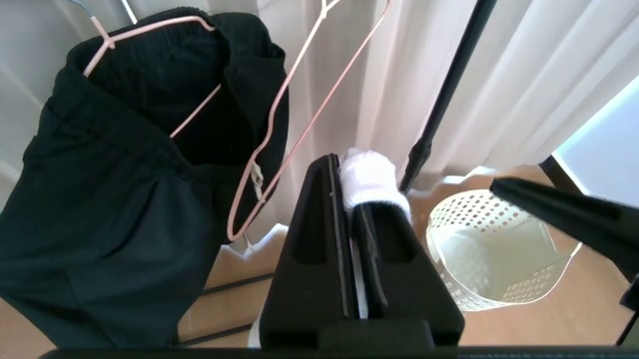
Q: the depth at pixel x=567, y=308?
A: Somewhere near 1211 millimeters.
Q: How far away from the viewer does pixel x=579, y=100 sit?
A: Roughly 1097 millimeters.
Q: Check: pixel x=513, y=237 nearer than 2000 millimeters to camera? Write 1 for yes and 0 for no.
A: 1
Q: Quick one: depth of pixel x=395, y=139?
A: Approximately 1066 millimeters.
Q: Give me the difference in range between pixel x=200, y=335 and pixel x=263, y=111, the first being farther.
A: It's 643 millimeters farther away.
